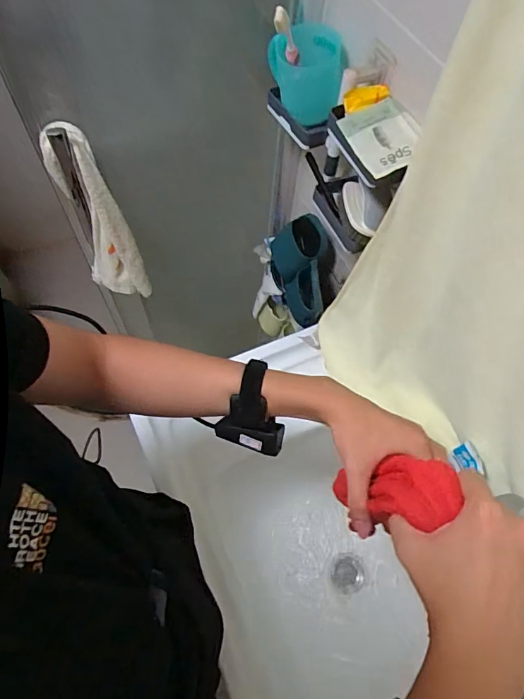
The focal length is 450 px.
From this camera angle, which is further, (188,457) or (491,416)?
(188,457)

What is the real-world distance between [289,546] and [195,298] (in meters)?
0.801

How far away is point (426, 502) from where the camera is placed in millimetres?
330

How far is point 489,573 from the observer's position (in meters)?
0.269

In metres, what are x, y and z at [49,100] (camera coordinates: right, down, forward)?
(-0.516, -0.606, 1.090)

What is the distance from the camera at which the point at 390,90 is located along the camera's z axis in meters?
0.592

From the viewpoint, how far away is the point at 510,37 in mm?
366

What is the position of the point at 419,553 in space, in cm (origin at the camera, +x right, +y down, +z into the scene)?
(10.7, 14.0, 30.6)

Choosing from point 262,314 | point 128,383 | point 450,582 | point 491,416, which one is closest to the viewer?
point 450,582

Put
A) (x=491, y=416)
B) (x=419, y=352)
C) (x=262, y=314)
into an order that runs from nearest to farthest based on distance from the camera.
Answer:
1. (x=491, y=416)
2. (x=419, y=352)
3. (x=262, y=314)

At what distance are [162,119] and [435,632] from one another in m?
1.120

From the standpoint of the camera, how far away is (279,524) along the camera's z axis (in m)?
0.811

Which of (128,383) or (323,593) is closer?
(128,383)

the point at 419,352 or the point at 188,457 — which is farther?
the point at 188,457

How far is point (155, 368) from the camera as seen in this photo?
432 millimetres

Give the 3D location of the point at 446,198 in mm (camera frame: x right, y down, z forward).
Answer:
(208, -171, 505)

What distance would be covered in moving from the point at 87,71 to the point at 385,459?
109.0 centimetres

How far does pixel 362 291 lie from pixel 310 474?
35.6 cm

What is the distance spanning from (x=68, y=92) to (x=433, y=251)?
3.165ft

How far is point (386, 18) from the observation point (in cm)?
58.2

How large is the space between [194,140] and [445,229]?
754mm

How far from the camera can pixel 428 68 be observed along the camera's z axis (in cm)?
56.3

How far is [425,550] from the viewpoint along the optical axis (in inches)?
11.98
